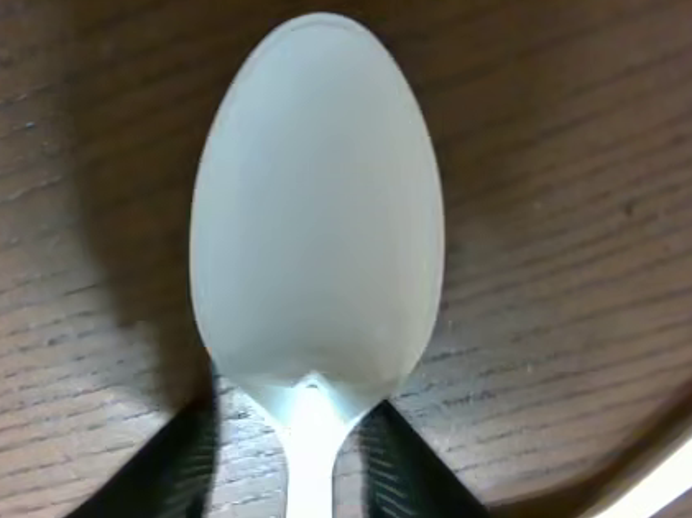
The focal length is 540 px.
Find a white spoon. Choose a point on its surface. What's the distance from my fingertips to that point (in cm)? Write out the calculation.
Where the fingertips would meet: at (284, 441), depth ≈ 9.5 cm
White spoon: at (319, 217), depth ≈ 7.5 cm
Ahead = object depth − fingertip depth = 7.5 − 9.5 = -2.0 cm
Right of the fingertips ≈ 0.5 cm
Down from the fingertips ≈ -3.9 cm
Total distance = √(ahead² + right² + down²) = √((-2.0)² + 0.5² + (-3.9)²) = 4.4 cm
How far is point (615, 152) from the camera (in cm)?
7.4
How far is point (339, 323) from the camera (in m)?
0.08
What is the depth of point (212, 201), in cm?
7.5
